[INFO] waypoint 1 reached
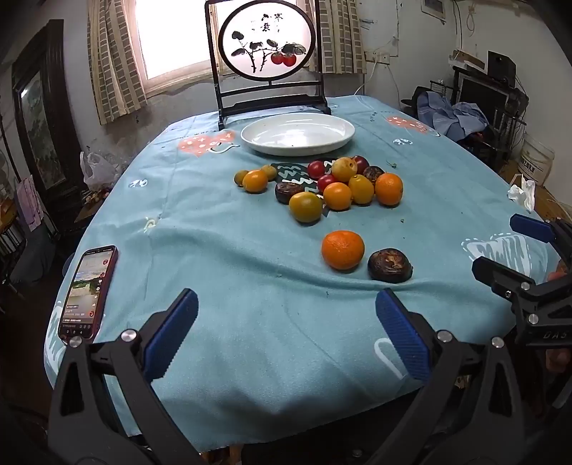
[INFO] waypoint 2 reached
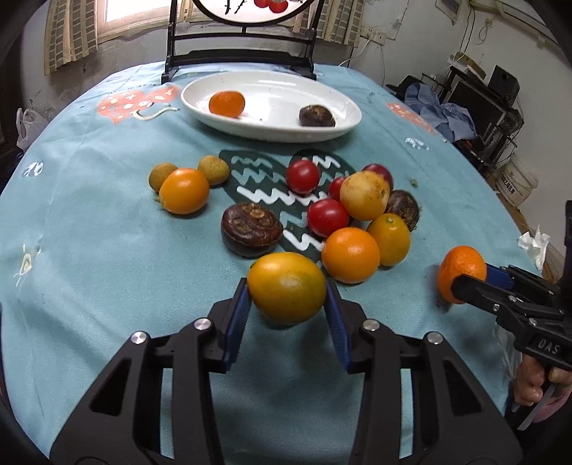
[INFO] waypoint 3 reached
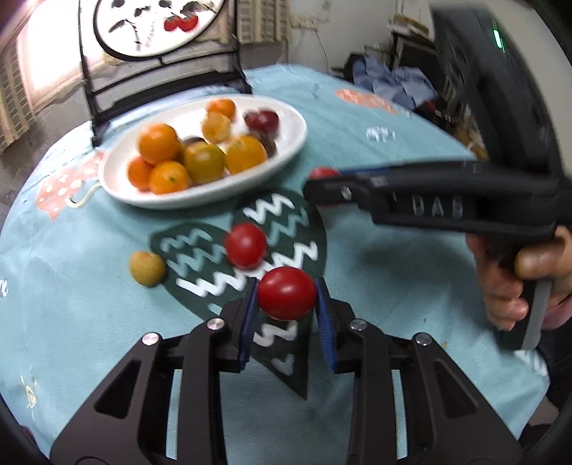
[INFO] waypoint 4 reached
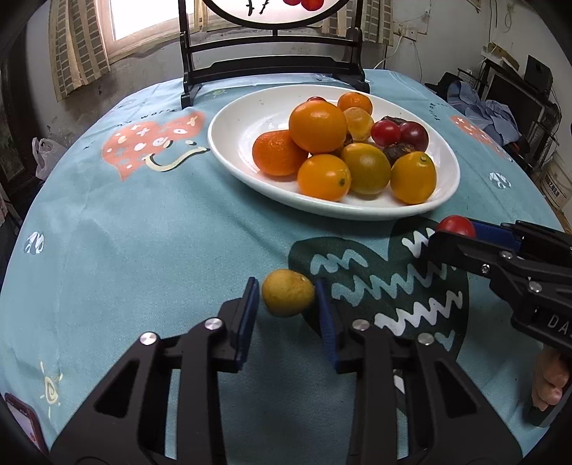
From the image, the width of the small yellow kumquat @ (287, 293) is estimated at 3 cm.
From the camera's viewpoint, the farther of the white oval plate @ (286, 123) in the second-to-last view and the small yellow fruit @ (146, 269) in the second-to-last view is the white oval plate.
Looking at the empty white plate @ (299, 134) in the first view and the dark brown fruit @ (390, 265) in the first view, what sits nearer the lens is the dark brown fruit.
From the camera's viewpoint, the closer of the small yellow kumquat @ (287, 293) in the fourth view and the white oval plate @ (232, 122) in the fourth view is the small yellow kumquat.
